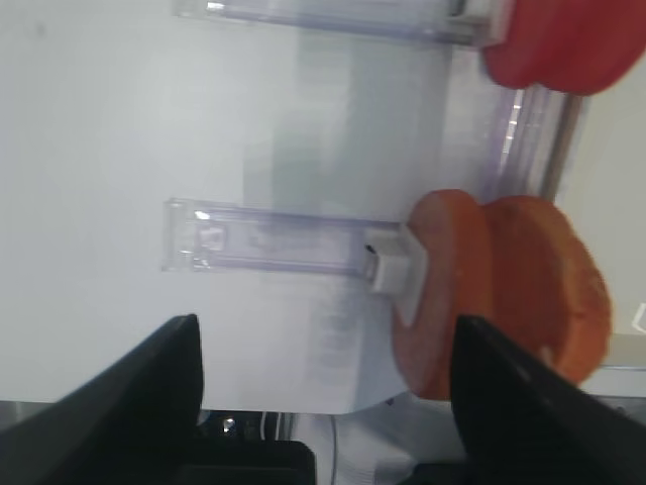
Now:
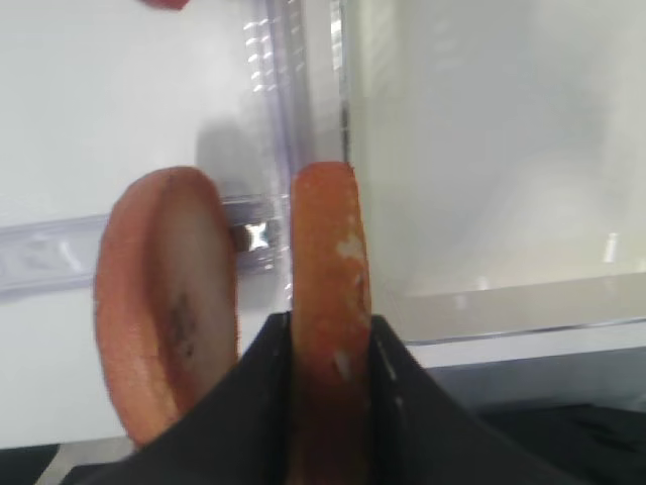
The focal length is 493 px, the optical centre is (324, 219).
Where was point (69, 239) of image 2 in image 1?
[294, 232]
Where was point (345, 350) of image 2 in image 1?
moved
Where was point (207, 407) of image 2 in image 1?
on the gripper
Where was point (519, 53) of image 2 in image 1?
out of view
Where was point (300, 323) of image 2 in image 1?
moved
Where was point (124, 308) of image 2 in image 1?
[484, 279]
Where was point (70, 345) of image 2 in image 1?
[252, 322]
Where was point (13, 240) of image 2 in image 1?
[248, 224]
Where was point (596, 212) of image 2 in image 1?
out of view
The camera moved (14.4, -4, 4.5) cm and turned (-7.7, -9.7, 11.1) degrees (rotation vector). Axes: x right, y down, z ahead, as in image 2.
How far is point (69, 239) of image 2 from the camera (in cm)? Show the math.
Same point in image 1: (294, 232)
Lens distortion: small
Corrected for the turn = (294, 232) rotated by (7.7, 9.7, -11.1) degrees = (374, 163)
Shift in x = 374 - 69 = 305 px
Pixels from centre = 374 - 324 = 50 px
Depth = (focal length · move right - pixels from centre · move ahead) / shift = (493 · 14.4 - 50 · 4.5) / 305 = (7099.2 - 225) / 305 = 6874.2 / 305 = 22.5 cm
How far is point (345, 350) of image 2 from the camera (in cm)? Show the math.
Same point in image 1: it moved, so can't triangulate
Depth by eye ≈ 9.6 cm
